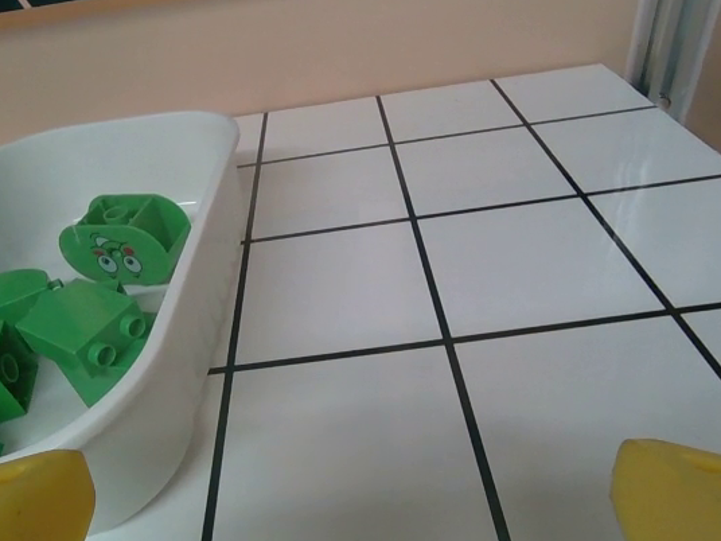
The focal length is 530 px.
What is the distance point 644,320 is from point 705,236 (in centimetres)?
7.7

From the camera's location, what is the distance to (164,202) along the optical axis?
0.283m

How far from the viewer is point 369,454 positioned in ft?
0.656

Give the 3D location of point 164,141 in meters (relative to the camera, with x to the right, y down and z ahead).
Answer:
(-0.120, -0.079, 0.321)

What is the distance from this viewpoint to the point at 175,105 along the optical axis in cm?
46.2

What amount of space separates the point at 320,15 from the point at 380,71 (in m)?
0.068

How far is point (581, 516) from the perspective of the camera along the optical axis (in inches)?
6.89

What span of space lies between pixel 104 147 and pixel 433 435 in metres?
0.263

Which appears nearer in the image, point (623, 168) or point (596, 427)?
point (596, 427)

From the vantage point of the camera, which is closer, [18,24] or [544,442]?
[544,442]

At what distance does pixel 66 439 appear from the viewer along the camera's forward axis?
0.139 m

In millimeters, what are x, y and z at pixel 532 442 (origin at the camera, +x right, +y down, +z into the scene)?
(63, 63, 198)

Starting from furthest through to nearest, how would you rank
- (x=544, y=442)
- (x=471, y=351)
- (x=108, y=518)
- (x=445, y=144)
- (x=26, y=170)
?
(x=445, y=144) → (x=26, y=170) → (x=471, y=351) → (x=544, y=442) → (x=108, y=518)

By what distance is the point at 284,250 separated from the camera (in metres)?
0.306

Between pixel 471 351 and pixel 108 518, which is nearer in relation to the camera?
pixel 108 518

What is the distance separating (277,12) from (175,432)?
1.167 feet

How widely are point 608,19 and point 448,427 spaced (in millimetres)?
404

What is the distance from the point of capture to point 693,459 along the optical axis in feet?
0.266

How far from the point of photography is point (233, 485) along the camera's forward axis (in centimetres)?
19.5

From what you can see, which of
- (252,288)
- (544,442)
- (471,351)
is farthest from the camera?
(252,288)

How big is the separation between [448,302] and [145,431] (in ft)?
0.493

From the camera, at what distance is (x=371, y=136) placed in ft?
1.342

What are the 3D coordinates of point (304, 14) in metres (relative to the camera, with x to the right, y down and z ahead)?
(-0.045, -0.206, 0.427)
